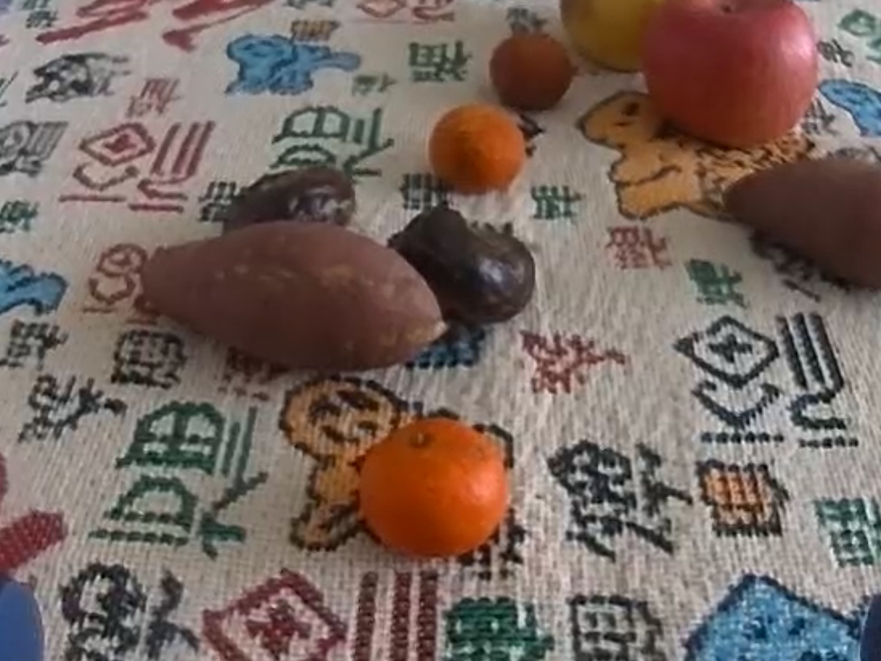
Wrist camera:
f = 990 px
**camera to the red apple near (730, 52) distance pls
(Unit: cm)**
33.8

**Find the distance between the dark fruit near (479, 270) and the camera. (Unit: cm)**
27.0

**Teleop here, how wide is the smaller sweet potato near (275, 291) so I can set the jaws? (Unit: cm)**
3.8

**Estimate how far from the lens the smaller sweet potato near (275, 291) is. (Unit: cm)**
25.3

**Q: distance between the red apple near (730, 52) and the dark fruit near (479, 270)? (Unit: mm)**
141

